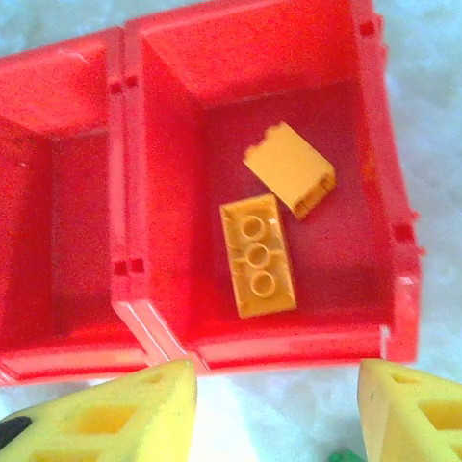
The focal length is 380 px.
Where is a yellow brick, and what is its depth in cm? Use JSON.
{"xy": [287, 164], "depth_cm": 20.4}
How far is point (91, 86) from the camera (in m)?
0.218
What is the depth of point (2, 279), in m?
0.226
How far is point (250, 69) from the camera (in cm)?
21.8
